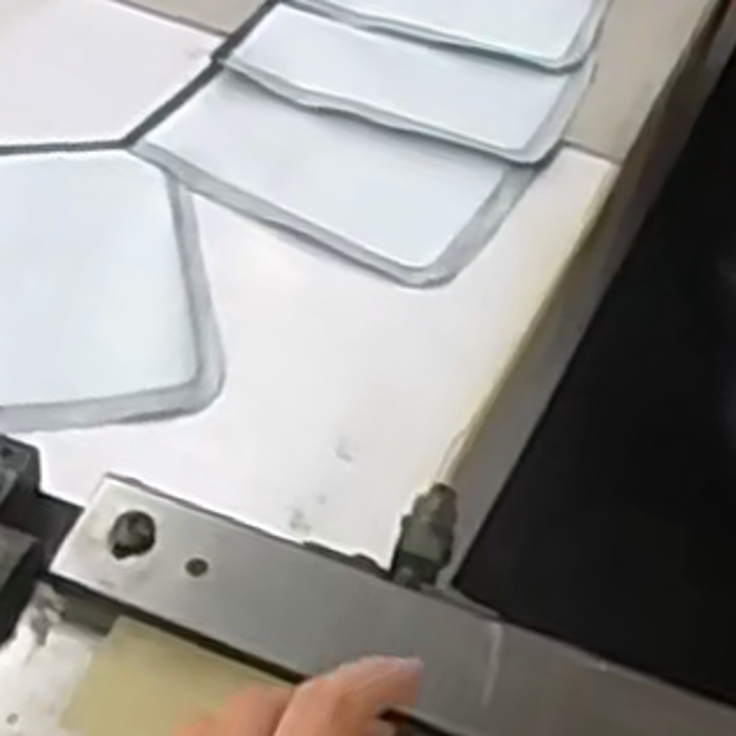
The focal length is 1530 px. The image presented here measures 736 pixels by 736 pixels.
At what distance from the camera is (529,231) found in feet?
2.487

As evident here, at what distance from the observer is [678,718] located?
430 mm

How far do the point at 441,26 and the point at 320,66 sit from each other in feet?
0.285

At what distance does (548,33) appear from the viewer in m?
0.877

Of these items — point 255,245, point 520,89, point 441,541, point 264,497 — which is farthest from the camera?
point 520,89

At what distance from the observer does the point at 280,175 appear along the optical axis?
0.774 m

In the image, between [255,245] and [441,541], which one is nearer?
[441,541]

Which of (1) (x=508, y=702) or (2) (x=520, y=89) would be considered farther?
(2) (x=520, y=89)

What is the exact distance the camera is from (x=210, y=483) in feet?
2.090

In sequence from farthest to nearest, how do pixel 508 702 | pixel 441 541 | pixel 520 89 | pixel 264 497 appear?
1. pixel 520 89
2. pixel 264 497
3. pixel 441 541
4. pixel 508 702

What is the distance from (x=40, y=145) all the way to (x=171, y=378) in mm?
169

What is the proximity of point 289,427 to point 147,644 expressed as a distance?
23.1 centimetres

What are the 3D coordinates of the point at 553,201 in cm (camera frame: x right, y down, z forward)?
(9.3, -8.4, 77.3)

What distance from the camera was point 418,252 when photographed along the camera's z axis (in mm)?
743

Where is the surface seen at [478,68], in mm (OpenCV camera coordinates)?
(61, -166, 847)

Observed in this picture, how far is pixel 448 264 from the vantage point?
741 mm

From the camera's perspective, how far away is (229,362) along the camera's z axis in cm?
69.0

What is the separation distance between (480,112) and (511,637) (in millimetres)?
431

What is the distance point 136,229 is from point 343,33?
7.61 inches

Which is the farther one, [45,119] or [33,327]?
[45,119]

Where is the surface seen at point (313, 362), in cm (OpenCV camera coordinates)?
(-2.5, -0.3, 69.3)

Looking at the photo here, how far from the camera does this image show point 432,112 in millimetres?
813

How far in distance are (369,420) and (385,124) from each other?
20.0 centimetres
